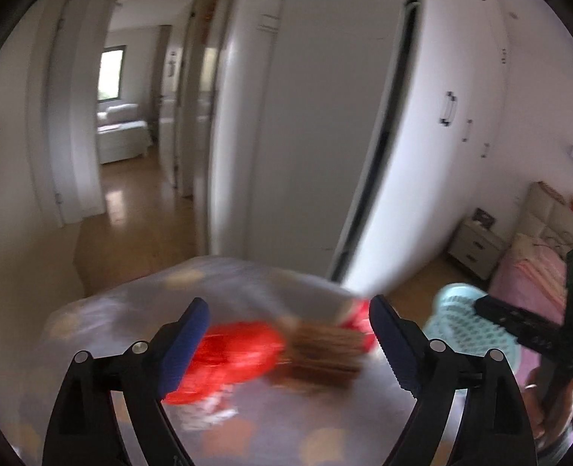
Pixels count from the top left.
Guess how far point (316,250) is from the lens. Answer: That's 74.2 centimeters.
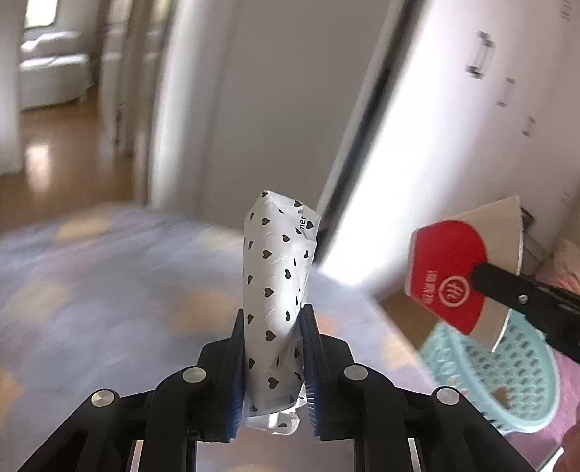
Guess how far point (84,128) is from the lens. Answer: That's 209.9 centimeters.
